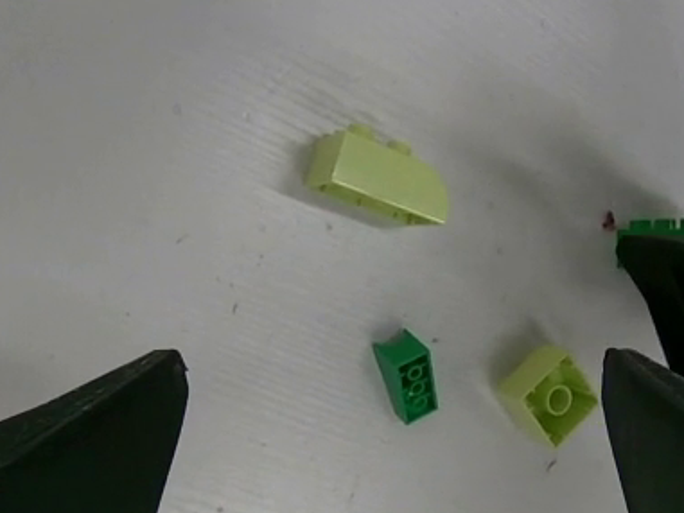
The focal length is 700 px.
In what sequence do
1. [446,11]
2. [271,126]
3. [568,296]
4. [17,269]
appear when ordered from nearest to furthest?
[17,269]
[271,126]
[446,11]
[568,296]

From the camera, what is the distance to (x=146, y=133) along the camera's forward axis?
25.3 cm

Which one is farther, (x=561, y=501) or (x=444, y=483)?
(x=561, y=501)

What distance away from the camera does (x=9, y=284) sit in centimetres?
24.0

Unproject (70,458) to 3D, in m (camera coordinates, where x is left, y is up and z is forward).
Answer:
(0.040, -0.030, 0.106)

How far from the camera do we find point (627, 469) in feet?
0.416

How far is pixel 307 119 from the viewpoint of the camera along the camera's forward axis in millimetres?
272

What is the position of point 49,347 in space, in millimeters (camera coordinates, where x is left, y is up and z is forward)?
(97, -31, 244)

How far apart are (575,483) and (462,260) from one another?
0.125m

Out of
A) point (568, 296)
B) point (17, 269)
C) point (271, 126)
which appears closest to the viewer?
point (17, 269)

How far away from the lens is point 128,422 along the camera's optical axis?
4.96 inches

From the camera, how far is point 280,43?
0.879ft

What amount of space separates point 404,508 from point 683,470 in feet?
0.681

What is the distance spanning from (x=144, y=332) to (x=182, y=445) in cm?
4.4

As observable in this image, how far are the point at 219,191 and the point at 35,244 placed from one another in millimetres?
63

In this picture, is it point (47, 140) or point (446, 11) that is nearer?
point (47, 140)

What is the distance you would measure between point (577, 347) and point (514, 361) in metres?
0.035

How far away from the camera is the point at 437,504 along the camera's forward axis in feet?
0.974

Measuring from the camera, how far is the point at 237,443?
0.876ft

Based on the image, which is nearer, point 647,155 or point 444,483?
point 444,483

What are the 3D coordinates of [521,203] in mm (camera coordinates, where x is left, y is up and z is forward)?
(-80, 23, 307)

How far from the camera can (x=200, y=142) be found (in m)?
0.259

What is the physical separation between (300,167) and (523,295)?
0.115 m
